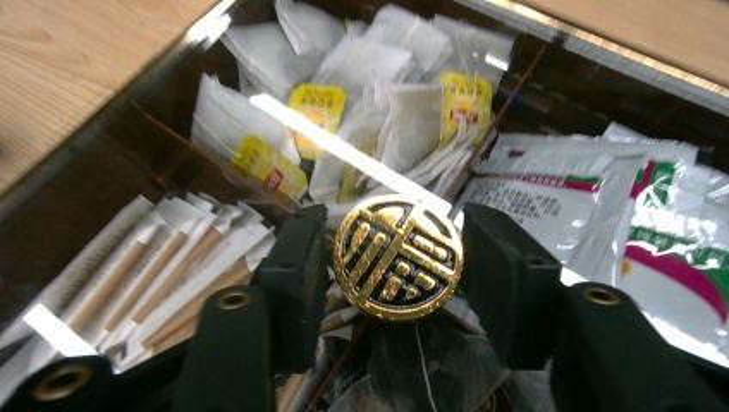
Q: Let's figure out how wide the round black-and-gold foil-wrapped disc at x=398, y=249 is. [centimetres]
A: Roughly 3.0 cm.
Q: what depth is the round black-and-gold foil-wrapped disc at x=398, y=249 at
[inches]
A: Close to 3.4 in.
